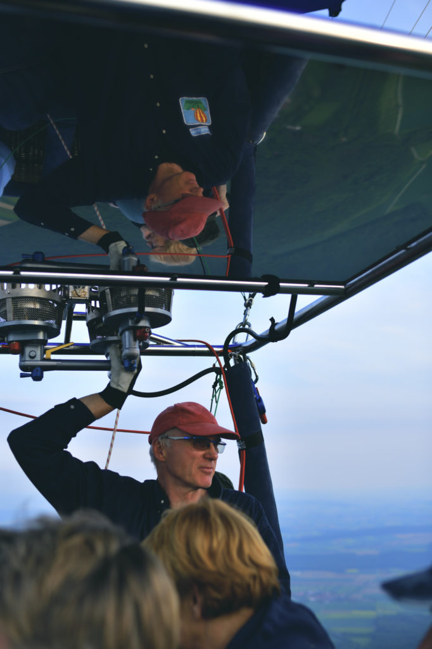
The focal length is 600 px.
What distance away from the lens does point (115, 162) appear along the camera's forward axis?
1157 millimetres

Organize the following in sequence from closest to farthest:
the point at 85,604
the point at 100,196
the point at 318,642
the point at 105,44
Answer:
the point at 85,604 < the point at 318,642 < the point at 105,44 < the point at 100,196

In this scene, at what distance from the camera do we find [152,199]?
3.99 feet

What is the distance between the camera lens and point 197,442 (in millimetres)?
1799

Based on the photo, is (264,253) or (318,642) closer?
(318,642)

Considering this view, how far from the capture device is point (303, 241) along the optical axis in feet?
4.99

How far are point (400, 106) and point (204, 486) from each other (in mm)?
1150

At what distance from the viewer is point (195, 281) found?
134 cm

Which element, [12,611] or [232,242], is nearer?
[12,611]

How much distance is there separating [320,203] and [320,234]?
0.46 ft

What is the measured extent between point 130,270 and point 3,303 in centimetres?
67

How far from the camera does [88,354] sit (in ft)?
6.91

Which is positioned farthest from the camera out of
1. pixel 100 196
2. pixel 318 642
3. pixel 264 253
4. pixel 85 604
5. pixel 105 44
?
pixel 264 253

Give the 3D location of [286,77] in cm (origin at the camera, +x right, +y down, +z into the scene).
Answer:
(12, -41, 100)

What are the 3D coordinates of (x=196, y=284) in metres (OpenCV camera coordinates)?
(-0.04, -0.09, 1.34)

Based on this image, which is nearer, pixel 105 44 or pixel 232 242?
pixel 105 44

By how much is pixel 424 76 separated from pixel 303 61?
418 mm

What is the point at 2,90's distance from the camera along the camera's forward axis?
101 centimetres

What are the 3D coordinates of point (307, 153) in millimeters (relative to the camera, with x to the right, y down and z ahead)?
(178, -333, 1169)

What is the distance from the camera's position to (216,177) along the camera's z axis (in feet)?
3.93

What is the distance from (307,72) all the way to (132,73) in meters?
0.29

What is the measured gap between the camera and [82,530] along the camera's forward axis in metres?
0.52

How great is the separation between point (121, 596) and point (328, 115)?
89 cm
